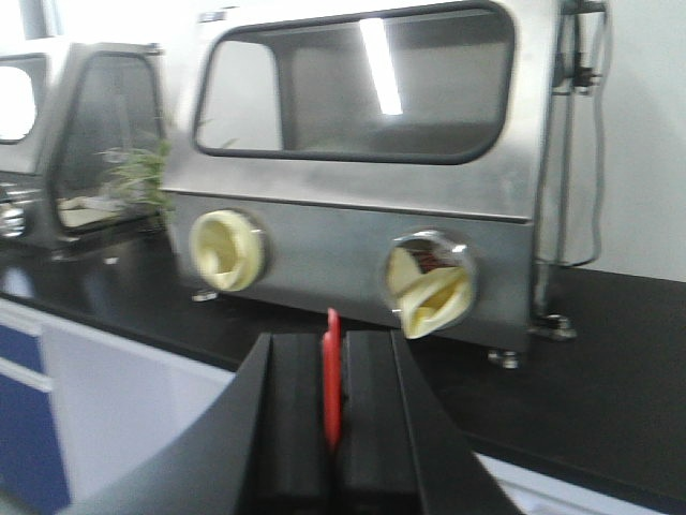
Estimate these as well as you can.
1. Can you tell how far the spot at pixel [226, 438] is from the camera?
About 83 millimeters.
2. Is the spot at pixel [372, 477] more than 39 millimeters from where the picture was taken? Write 1 for yes and 0 for no.
1
3. Between the spot at pixel [508, 91] and the spot at pixel [172, 400], what's the distance?
About 1244 millimeters.
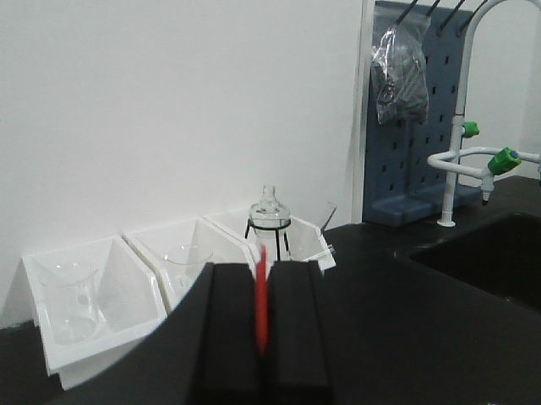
4. Can you tell how far the spot at pixel [533, 78] is from the camera?
About 1541 millimeters.
5. Is the spot at pixel [69, 309] more than 1000 millimeters from where the picture was taken? Write 1 for yes and 0 for no.
0
6. Between the spot at pixel [258, 84] and the spot at pixel [533, 78], what's the distance?
About 1234 millimeters.
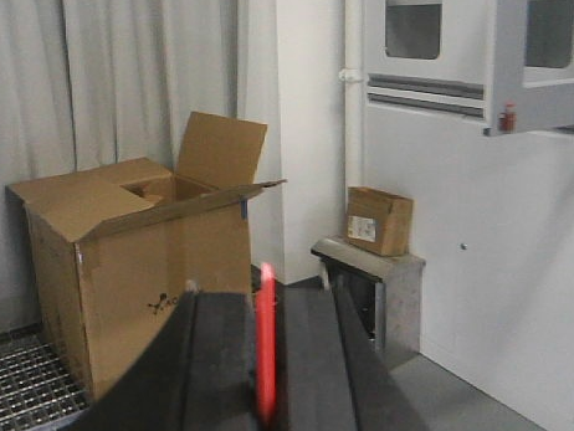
7. Can you tell how far the spot at pixel [357, 242] is from the camera?
About 2060 millimeters.
8. Is the spot at pixel [531, 282] more than 1100 millimeters from where the picture was taken? Write 1 for yes and 0 for no.
1
9. Between the spot at pixel [106, 126] and the spot at pixel [247, 429], what's the distance?
About 1987 millimeters.
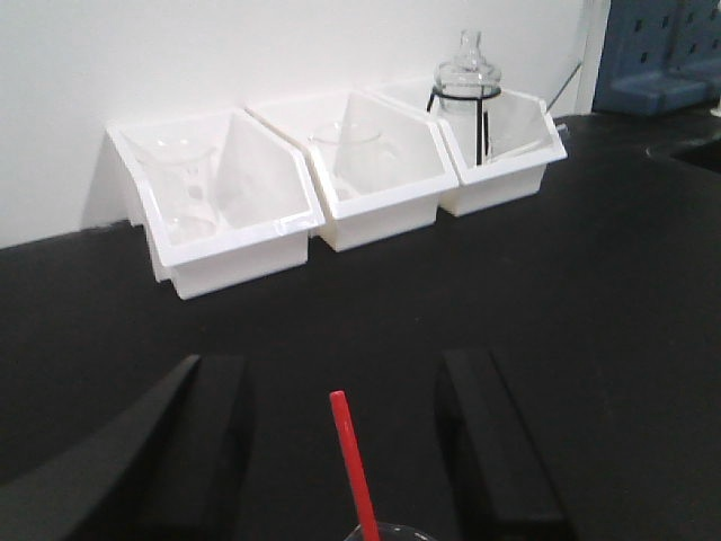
10. Can you tell how far the spot at pixel [127, 295] is from the camera?
About 523 millimeters.
11. Is the spot at pixel [277, 433] more than 700 millimeters from where the picture was taken? Write 1 for yes and 0 for no.
0
12. Between the spot at pixel [277, 433] and the spot at pixel [249, 272], what's the distance?
About 190 millimeters.
